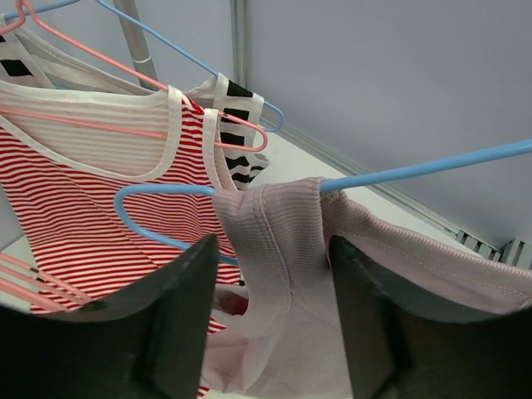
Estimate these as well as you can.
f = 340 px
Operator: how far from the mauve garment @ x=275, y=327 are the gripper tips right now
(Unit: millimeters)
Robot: 63mm
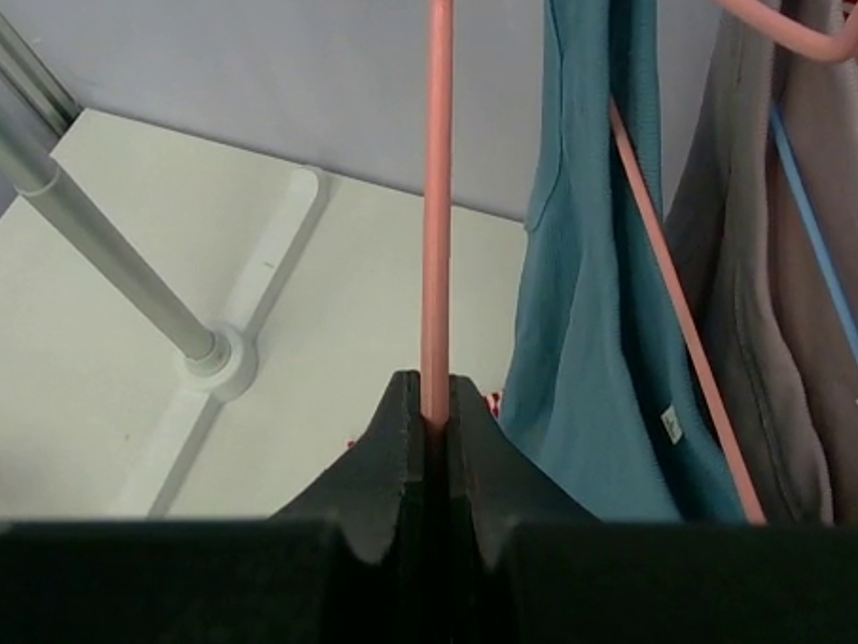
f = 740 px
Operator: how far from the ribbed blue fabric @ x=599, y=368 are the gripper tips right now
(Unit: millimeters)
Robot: 166mm
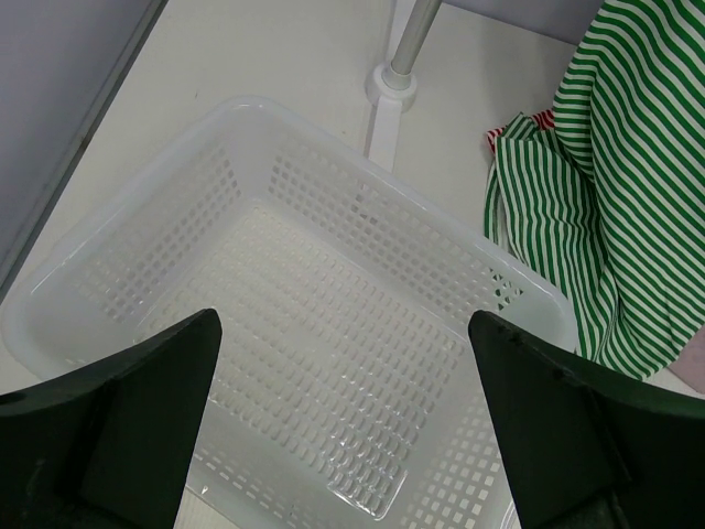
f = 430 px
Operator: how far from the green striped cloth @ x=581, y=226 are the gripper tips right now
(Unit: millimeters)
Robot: 422mm
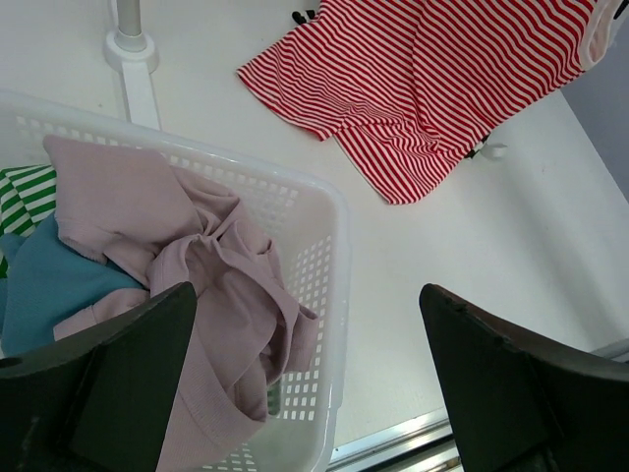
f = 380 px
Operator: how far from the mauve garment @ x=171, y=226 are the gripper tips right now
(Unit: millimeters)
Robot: 183mm
